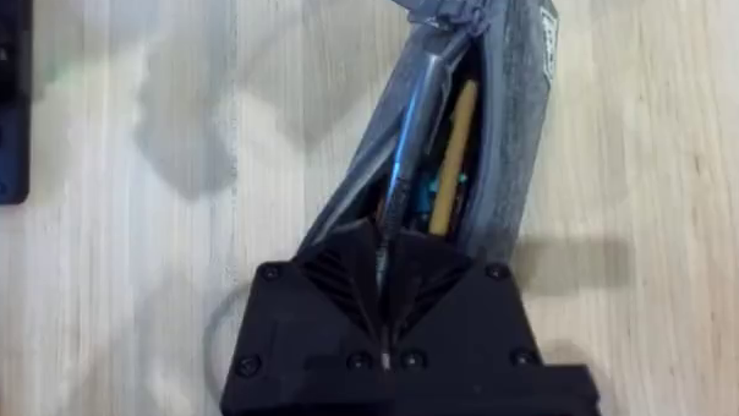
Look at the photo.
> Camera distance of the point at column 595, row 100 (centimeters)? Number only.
26.8
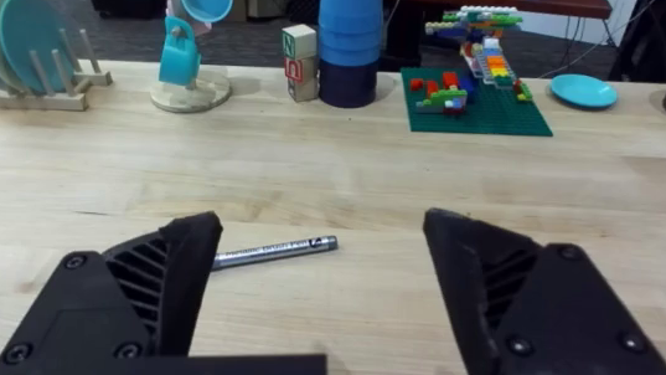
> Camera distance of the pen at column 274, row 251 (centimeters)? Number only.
36.7
